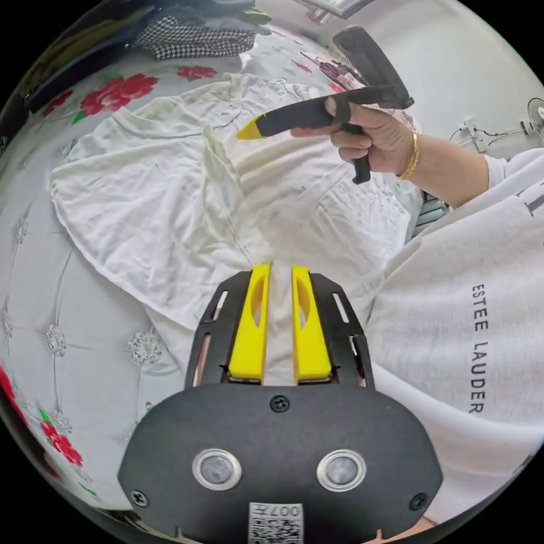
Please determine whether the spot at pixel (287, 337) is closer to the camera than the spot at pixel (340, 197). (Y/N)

Y.

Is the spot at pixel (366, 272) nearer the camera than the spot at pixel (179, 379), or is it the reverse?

The spot at pixel (179, 379).

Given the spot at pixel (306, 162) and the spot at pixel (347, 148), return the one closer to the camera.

The spot at pixel (347, 148).

